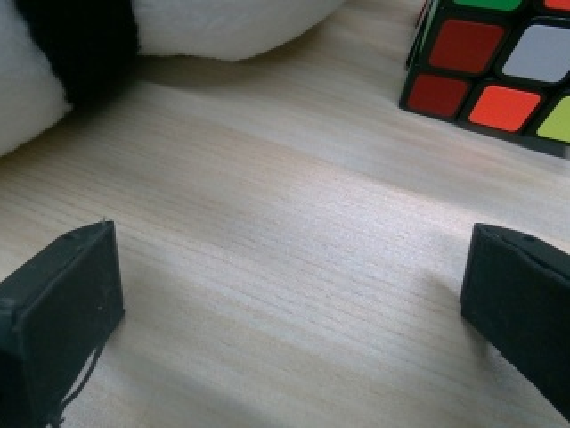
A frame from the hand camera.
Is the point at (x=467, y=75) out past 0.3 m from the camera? No.
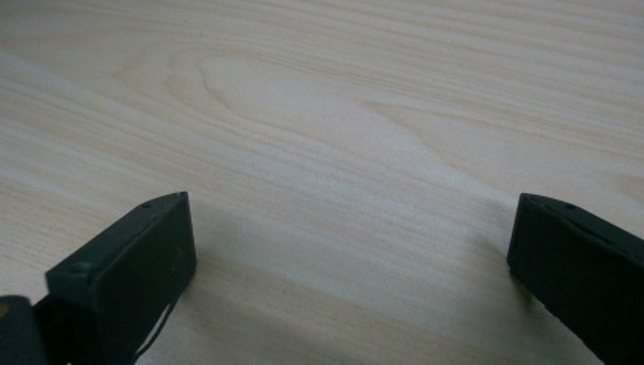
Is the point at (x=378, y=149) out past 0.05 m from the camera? Yes.
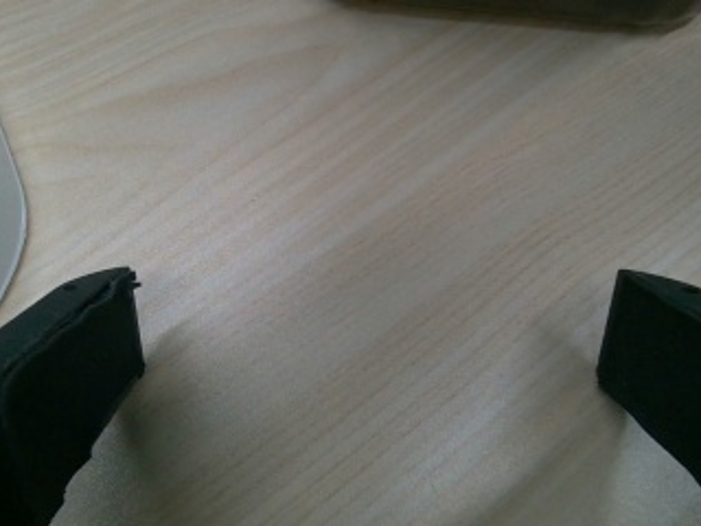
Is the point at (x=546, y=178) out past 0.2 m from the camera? No.
